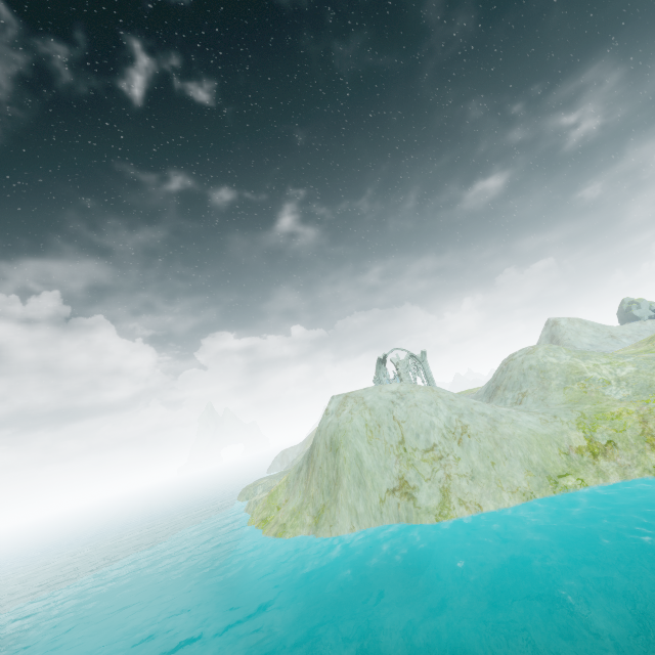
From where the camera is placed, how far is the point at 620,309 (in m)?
67.0

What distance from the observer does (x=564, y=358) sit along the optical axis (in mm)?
25656

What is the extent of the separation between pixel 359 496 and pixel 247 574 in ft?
32.8

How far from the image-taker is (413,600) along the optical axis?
51.5 feet

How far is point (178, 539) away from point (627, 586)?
1990 inches

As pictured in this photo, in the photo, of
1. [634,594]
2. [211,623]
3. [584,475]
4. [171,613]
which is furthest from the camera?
[171,613]

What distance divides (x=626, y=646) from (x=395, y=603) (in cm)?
873

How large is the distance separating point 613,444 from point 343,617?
661 inches

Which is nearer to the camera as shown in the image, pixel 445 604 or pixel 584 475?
pixel 445 604

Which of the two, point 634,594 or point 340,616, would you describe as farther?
point 340,616

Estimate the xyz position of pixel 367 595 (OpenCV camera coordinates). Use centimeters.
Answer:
(214, 1419, 1736)

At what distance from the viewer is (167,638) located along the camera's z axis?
64.6 feet

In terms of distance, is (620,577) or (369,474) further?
(369,474)

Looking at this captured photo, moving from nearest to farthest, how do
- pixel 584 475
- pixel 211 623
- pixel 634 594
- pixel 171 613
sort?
pixel 634 594, pixel 584 475, pixel 211 623, pixel 171 613

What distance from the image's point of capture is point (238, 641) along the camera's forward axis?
1711 centimetres

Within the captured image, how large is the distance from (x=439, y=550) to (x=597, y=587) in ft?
20.9

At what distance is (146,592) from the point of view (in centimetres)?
2820

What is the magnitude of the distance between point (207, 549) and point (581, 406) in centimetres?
3880

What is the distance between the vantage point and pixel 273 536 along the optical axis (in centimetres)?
2466

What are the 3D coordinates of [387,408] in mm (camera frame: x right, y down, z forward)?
(4447, 6044, 24328)

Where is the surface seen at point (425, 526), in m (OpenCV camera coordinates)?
(5.45, 11.09, 18.25)

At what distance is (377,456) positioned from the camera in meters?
22.4

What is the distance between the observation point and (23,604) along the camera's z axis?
36188 millimetres
